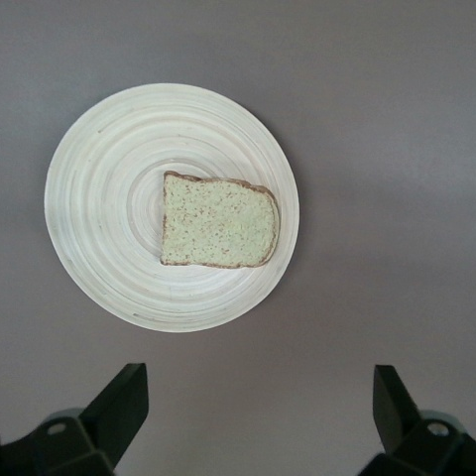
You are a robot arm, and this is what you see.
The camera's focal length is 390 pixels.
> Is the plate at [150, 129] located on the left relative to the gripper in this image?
yes
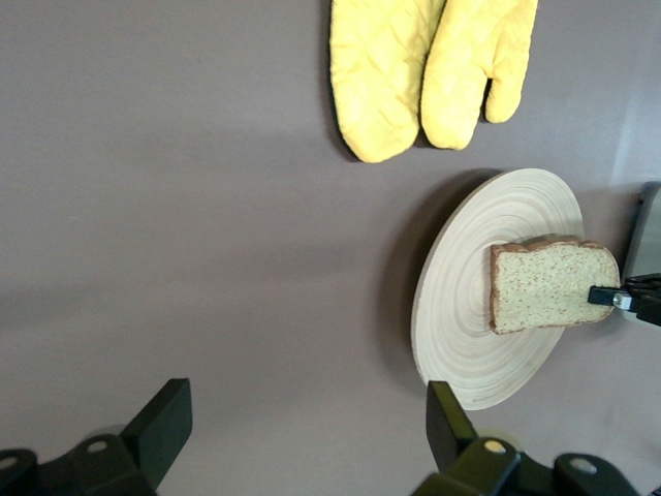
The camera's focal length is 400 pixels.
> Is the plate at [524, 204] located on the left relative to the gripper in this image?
no
